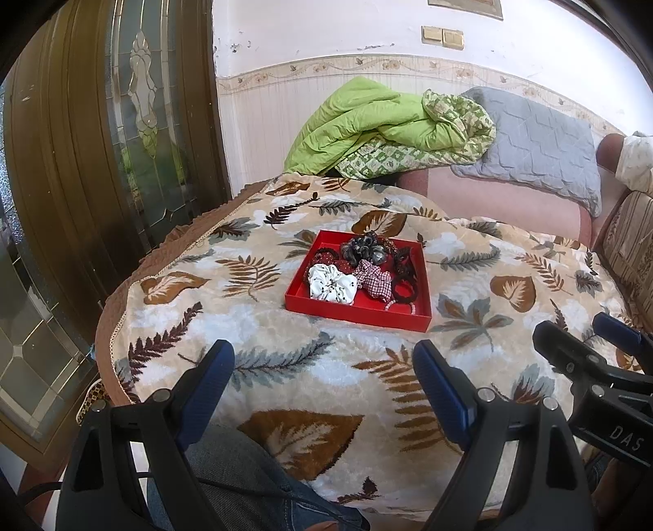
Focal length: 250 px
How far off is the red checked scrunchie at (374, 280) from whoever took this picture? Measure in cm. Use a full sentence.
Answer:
The camera is separated from the red checked scrunchie at (374, 280) by 43.2 centimetres.
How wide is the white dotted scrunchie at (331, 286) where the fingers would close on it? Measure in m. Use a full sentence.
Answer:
The span of the white dotted scrunchie at (331, 286) from edge to edge is 0.081 metres.
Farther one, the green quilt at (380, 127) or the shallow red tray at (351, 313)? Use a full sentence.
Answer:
Depth comparison of the green quilt at (380, 127) and the shallow red tray at (351, 313): the farther is the green quilt.
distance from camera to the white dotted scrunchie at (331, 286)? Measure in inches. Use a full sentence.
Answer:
The range from the camera to the white dotted scrunchie at (331, 286) is 15.7 inches.
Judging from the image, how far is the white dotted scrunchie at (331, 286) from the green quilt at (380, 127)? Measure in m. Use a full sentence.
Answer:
Between the white dotted scrunchie at (331, 286) and the green quilt at (380, 127), the distance is 0.645 metres.
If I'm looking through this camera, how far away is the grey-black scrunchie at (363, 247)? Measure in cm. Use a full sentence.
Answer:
The grey-black scrunchie at (363, 247) sits 49.6 centimetres from the camera.
